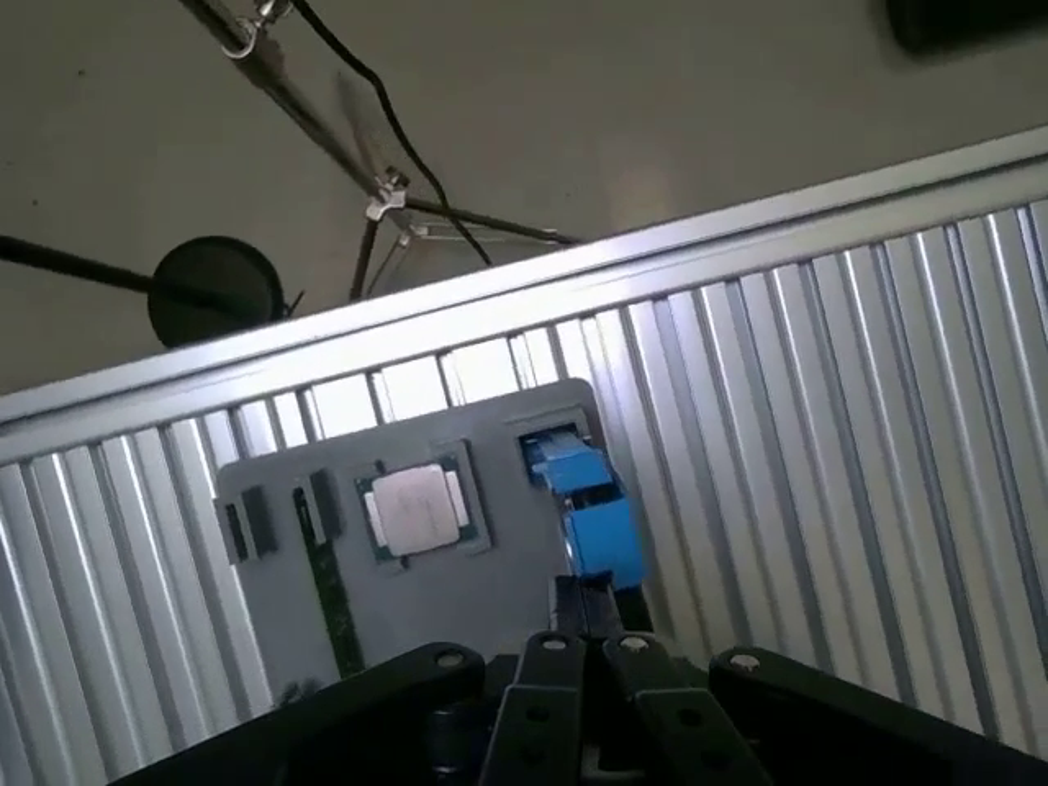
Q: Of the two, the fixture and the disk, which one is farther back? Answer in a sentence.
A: It's the fixture.
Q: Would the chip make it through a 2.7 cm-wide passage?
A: nope
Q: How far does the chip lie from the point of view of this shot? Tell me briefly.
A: Roughly 33.0 cm.
